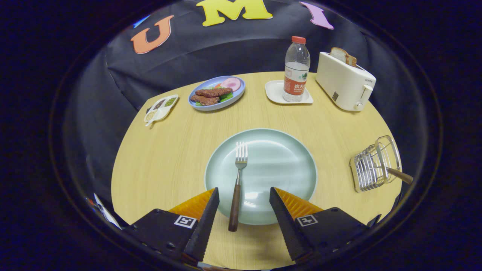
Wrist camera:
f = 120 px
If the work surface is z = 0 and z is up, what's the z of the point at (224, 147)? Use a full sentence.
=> The point at (224, 147) is 0.8 inches above the work surface.
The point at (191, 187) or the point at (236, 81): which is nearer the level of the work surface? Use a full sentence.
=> The one that's lower is the point at (191, 187).
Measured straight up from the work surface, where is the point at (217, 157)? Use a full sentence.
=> Relative to the work surface, the height of the point at (217, 157) is 0.8 inches.
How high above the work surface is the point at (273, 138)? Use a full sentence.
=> Measured up from the work surface, the point at (273, 138) is at 0.6 inches.
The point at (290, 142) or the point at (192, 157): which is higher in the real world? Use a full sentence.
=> The one that's higher is the point at (290, 142).
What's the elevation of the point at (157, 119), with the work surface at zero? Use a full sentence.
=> Relative to the work surface, the height of the point at (157, 119) is 0.6 inches.
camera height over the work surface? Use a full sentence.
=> The lens's height over the work surface is 9.4 inches.
